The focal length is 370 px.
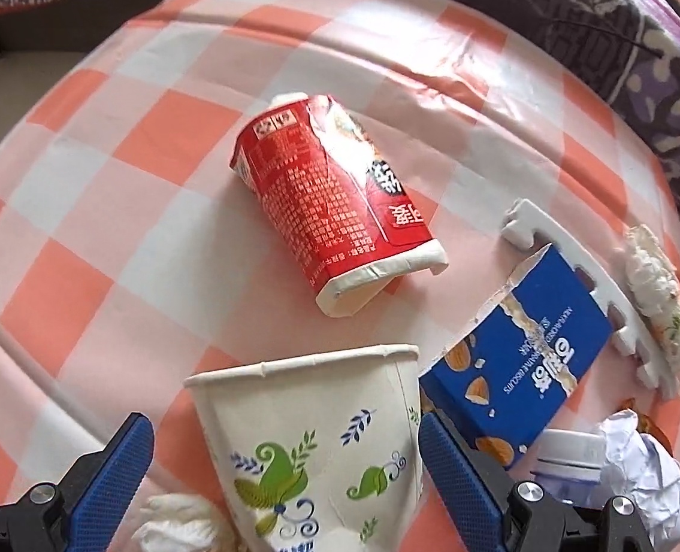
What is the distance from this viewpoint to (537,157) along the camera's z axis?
0.186m

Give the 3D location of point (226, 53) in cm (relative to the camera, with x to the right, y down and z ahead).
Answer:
(-6.5, -14.4, 19.6)

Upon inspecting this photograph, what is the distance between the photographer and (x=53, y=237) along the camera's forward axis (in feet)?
0.499

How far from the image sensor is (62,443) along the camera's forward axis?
0.390 ft

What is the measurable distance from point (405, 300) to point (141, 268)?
0.119 metres

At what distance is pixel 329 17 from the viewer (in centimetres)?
21.7

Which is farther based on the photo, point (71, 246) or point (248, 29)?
point (248, 29)

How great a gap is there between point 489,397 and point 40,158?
0.906 feet

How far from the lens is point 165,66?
194 mm

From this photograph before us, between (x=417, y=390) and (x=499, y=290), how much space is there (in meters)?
0.073

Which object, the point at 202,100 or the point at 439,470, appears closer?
the point at 439,470

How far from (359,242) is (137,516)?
0.143 metres

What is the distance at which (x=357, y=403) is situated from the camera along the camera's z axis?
105 mm

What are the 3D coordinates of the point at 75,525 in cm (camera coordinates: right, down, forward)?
(-5.4, 5.1, 4.9)

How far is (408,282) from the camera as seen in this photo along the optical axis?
160 mm

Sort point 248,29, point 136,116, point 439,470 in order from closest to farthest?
1. point 439,470
2. point 136,116
3. point 248,29

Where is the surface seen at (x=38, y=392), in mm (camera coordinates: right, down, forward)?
(-142, 52, 125)

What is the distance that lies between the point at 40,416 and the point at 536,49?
44.0 cm

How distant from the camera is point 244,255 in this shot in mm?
157

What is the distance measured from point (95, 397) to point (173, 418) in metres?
0.039

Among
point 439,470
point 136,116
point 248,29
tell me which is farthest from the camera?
point 248,29

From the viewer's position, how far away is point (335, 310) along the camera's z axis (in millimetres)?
124

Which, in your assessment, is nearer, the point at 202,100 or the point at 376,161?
the point at 376,161
